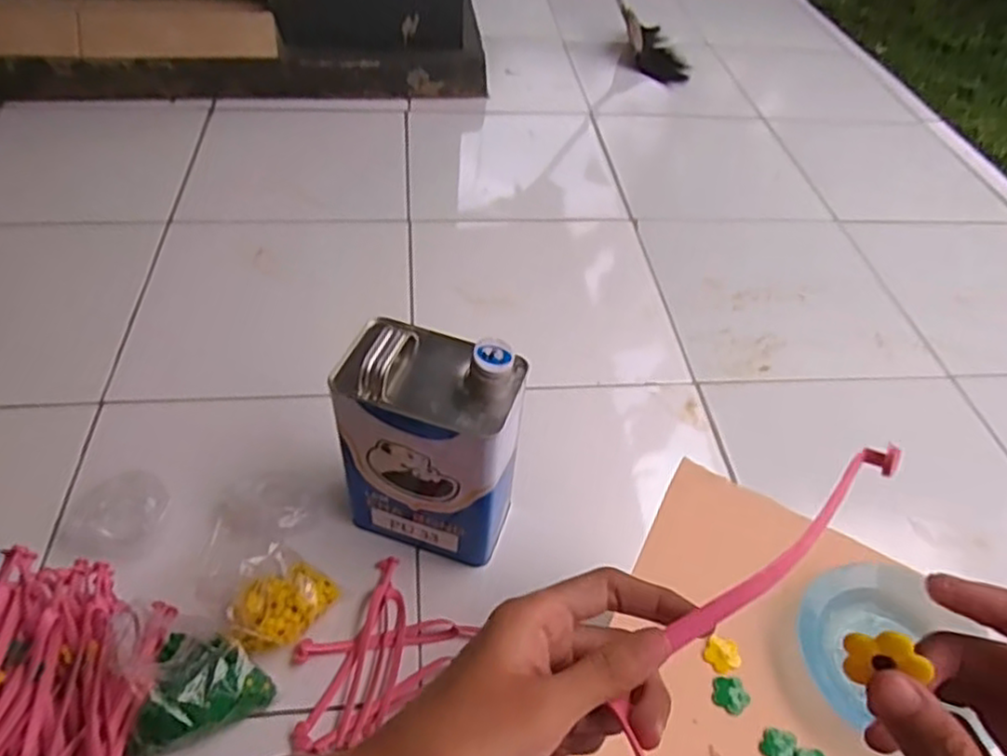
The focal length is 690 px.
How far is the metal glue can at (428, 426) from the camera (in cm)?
71.7
